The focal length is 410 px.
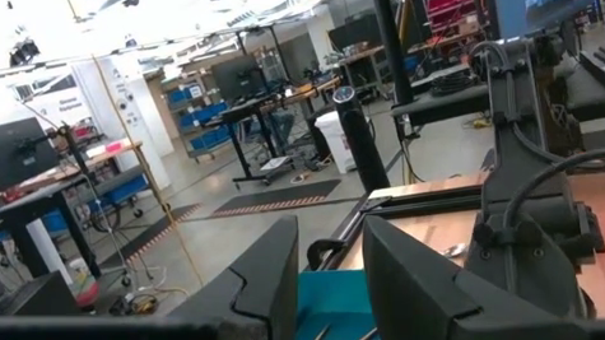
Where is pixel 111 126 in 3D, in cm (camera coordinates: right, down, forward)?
(-250.9, -56.9, 533.0)

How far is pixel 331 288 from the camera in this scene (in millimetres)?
613

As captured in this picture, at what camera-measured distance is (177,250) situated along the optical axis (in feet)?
12.301

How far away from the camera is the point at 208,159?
6290 millimetres

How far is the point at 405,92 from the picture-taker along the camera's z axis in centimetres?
121.6

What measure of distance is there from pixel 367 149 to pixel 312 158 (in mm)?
2674

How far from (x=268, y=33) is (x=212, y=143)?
181.4 cm

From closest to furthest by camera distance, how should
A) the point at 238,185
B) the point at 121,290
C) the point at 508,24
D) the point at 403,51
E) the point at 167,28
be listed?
1. the point at 508,24
2. the point at 403,51
3. the point at 121,290
4. the point at 238,185
5. the point at 167,28

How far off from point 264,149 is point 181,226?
1.590 metres

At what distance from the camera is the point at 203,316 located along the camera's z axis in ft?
0.191

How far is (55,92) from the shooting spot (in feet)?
17.081

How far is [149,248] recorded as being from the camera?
13.258 ft

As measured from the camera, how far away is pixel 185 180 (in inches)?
236.14

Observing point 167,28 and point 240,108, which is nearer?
point 240,108

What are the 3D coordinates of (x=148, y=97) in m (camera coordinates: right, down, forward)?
(-2.202, -1.038, 5.807)

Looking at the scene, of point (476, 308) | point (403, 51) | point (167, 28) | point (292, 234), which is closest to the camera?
point (476, 308)

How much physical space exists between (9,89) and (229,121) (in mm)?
2883

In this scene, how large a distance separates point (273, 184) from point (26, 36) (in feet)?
11.816

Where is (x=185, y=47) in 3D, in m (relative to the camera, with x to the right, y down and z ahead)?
(-1.696, -1.768, 5.873)

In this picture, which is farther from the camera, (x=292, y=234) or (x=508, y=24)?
(x=508, y=24)

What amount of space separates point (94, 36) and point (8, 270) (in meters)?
3.404

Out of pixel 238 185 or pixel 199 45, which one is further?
pixel 199 45

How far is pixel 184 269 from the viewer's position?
129.86 inches
